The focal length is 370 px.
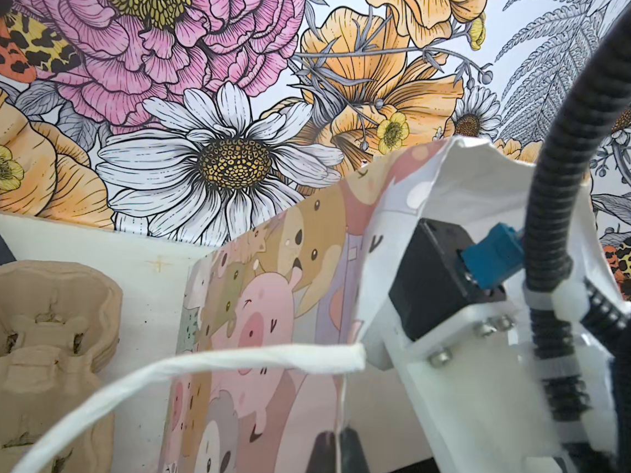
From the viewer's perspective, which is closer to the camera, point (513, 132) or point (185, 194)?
point (185, 194)

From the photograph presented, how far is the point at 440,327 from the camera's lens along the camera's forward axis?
10.7 centimetres

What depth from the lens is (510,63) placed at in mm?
596

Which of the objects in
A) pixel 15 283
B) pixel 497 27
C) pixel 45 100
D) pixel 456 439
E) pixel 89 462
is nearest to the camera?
pixel 456 439

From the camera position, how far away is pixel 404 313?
0.381 feet

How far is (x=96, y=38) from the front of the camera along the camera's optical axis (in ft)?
1.457

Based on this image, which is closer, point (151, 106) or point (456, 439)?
point (456, 439)

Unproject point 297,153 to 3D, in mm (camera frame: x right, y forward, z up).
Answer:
(-27, 579, 119)

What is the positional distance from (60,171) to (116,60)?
0.156 meters

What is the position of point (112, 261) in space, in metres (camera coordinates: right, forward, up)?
(-0.256, 0.489, -0.030)

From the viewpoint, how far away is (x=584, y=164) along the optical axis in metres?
0.069

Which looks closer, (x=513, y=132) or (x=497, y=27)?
(x=497, y=27)

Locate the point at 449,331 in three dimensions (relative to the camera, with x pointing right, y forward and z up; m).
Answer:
(0.039, 0.105, -0.026)

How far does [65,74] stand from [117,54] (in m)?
0.062

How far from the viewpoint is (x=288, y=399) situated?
0.400 feet

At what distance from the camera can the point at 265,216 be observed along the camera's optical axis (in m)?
0.623

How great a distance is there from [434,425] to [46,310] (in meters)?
0.372

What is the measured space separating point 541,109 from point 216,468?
0.748m

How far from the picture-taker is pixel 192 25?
46.1 cm

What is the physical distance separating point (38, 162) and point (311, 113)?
0.359 m

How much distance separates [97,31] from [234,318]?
0.417m

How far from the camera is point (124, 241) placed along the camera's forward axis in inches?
20.88

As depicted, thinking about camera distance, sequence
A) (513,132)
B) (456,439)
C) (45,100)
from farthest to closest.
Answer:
(513,132) > (45,100) > (456,439)
